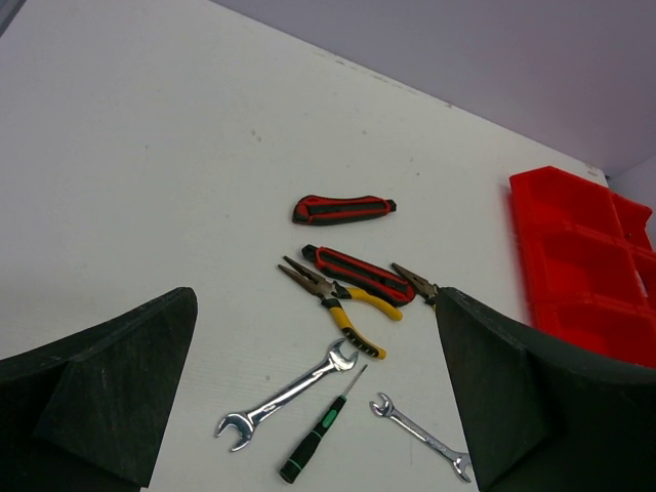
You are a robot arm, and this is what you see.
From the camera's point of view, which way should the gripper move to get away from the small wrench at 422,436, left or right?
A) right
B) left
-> B) left
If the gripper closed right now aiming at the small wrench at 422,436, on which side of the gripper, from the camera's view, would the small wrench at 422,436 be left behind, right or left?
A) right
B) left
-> A) right
